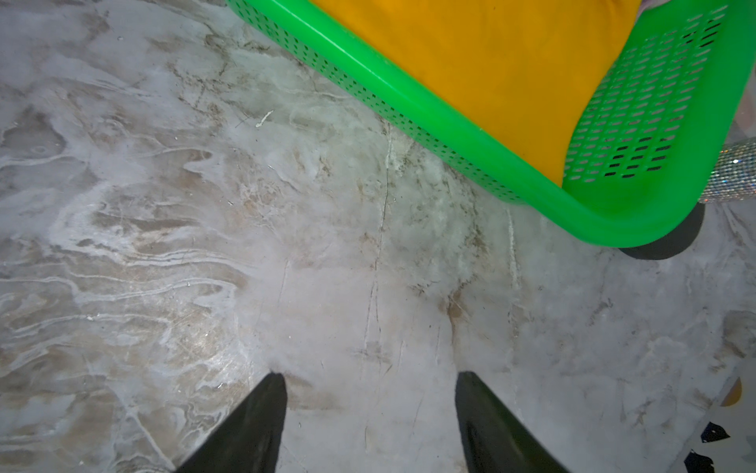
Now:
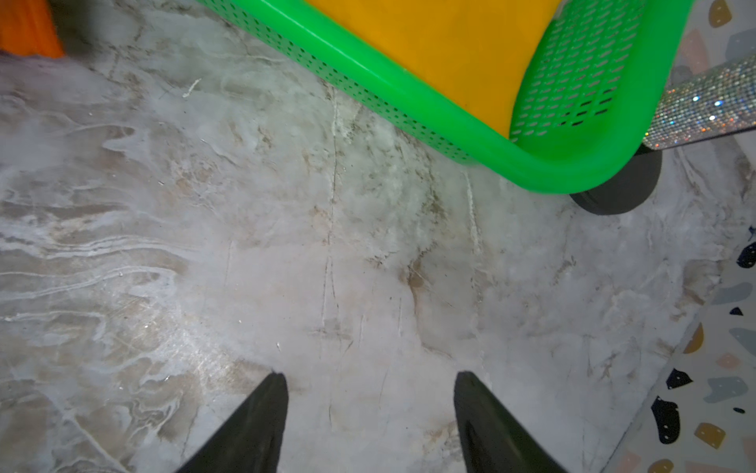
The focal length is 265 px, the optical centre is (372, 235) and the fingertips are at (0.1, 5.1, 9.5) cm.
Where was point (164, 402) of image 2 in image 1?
[215, 408]
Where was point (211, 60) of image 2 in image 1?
[283, 95]
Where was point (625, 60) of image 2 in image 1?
[680, 121]
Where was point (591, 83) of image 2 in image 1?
[643, 138]
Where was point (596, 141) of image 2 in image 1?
[650, 197]
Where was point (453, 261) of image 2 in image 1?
[491, 295]
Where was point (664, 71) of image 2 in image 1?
[721, 134]
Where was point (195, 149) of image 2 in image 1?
[262, 174]
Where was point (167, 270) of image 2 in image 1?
[228, 284]
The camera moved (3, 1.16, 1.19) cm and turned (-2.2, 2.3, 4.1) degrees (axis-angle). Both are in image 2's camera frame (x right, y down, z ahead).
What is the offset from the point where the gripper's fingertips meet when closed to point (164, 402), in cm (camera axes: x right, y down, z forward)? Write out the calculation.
Match in image 1: (215, 408)
Lens distortion: small
With the camera's turn undone = (215, 408) rotated by (2.2, -2.3, -4.1) degrees = (217, 409)
Disparity in x = 217 - 164 = 53 px
Pixels from centre = 217 - 372 = -155 px
Depth = (focal length × move right - pixels from centre × move ahead) / disparity = (265 × 3 - (-155) × 1.19) / 53 = (795 - (-184.45)) / 53 = 979.45 / 53 = 18.5 cm
Right of the camera ≈ -14.6 cm
Down from the camera ≈ 10.9 cm
Offset = (right, down, depth) - fingertips = (-14.6, 10.9, 18.5) - (0.1, 5.1, 9.5) = (-14.7, 5.8, 9.0) cm
Would closing now pinch that exact spot? no
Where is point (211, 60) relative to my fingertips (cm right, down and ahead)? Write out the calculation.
Match in image 1: (283, 95)
Lens distortion: small
With the camera's turn undone = (283, 95) rotated by (2.2, -2.3, -4.1) degrees = (258, 87)
Disparity in x = 258 - 211 = 47 px
Pixels from centre = 258 - 372 = -114 px
Depth = (focal length × move right - pixels from centre × move ahead) / disparity = (265 × 3 - (-114) × 1.19) / 47 = (795 - (-135.66)) / 47 = 930.66 / 47 = 19.8 cm
Right of the camera ≈ -12.0 cm
Down from the camera ≈ -12.2 cm
Offset = (right, down, depth) - fingertips = (-12.0, -12.2, 19.8) - (0.1, 5.1, 9.5) = (-12.1, -17.3, 10.3) cm
Would closing now pinch that exact spot? no
